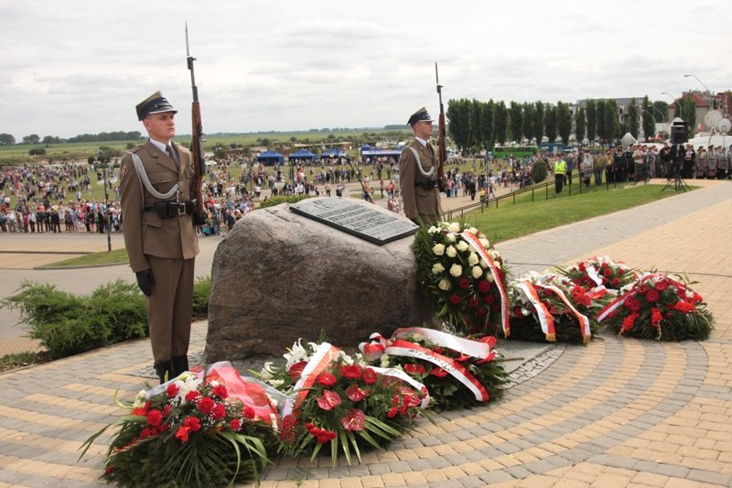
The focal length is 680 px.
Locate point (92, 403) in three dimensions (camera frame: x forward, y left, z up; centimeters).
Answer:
(554, 221, -129)

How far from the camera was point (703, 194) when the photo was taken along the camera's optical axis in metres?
21.7

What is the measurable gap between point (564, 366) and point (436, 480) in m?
2.60

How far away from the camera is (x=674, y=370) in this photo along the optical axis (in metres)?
5.91

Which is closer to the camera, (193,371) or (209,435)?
(209,435)

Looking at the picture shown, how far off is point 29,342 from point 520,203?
1951cm

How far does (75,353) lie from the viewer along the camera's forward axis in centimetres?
762

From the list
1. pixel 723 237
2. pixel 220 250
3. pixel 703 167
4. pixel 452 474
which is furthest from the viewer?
pixel 703 167

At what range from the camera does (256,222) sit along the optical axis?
19.1 feet

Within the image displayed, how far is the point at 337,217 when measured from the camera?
626cm

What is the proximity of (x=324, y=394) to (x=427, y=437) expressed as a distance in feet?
2.52

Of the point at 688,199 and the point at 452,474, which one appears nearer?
the point at 452,474

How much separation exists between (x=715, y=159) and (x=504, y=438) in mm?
27713

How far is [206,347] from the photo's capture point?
6.00 m

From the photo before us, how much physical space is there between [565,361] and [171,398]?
12.1ft

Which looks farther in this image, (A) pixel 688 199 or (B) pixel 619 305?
(A) pixel 688 199

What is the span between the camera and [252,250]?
5.71 m

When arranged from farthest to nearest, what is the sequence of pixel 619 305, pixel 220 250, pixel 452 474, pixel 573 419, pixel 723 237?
pixel 723 237, pixel 619 305, pixel 220 250, pixel 573 419, pixel 452 474

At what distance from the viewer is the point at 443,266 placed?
5957 mm

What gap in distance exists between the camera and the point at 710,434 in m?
4.43

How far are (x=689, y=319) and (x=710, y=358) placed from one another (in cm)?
79

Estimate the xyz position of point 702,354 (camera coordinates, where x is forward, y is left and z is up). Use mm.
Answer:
(6344, -3120, -1027)

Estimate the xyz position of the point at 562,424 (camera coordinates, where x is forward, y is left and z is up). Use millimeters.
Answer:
(4703, -1350, -1240)
